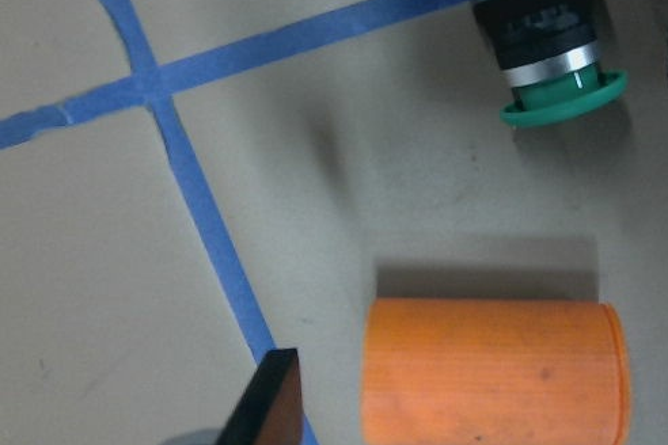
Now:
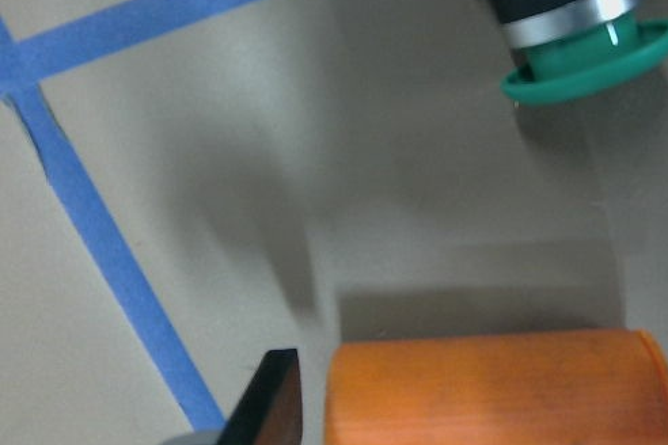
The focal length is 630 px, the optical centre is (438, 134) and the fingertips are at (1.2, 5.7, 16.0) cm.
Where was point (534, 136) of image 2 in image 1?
[527, 151]
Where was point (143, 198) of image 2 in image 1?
[237, 183]
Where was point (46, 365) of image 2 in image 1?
[153, 308]
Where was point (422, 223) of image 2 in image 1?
[442, 213]
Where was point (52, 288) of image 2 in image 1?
[164, 248]
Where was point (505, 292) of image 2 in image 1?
[504, 271]
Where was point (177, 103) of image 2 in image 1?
[268, 114]
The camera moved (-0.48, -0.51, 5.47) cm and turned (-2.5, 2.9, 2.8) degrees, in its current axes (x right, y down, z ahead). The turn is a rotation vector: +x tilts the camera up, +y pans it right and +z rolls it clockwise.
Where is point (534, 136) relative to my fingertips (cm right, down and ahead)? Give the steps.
Same point in image 1: (527, 151)
Lens distortion: small
With the camera's turn undone = (527, 151) rotated by (2.5, -2.9, -2.8) degrees = (495, 120)
Shift in x = 495 − 534 = -39 px
Pixels from centre = 495 − 438 = 57 px
Depth = (focal length × move right − pixels from centre × move ahead) / shift = (630 × (-0.48) − 57 × 5.47) / (-39) = (-302.4 − 311.79) / (-39) = -614.19 / (-39) = 15.7 cm
Right of the camera = (x − centre x) × depth / focal length = (534 − 438) × 15.7 / 630 = 2.4 cm
Down from the camera = (y − centre y) × depth / focal length = (136 − 134) × 15.7 / 630 = 0.0 cm
Offset = (right, down, depth) − fingertips = (2.4, 0.0, 15.7) − (1.2, 5.7, 16.0) = (1.2, -5.7, -0.3) cm
Would the fingertips close on that exact spot? no
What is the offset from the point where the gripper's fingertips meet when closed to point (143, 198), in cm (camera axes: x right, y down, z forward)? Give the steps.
Same point in image 1: (237, 183)
Lens distortion: small
With the camera's turn undone = (237, 183) rotated by (2.5, -2.9, -2.8) degrees = (204, 167)
Shift in x = 204 − 143 = 61 px
Pixels from centre = 204 − 438 = -234 px
Depth = (focal length × move right − pixels from centre × move ahead) / shift = (630 × (-0.48) − (-234) × 5.47) / 61 = (-302.4 − (-1279.98)) / 61 = 977.58 / 61 = 16.0 cm
Right of the camera = (x − centre x) × depth / focal length = (143 − 438) × 16.0 / 630 = -7.5 cm
Down from the camera = (y − centre y) × depth / focal length = (198 − 134) × 16.0 / 630 = 1.6 cm
Offset = (right, down, depth) − fingertips = (-7.5, 1.6, 16.0) − (1.2, 5.7, 16.0) = (-8.7, -4.1, 0.0) cm
Would the fingertips close on that exact spot? no
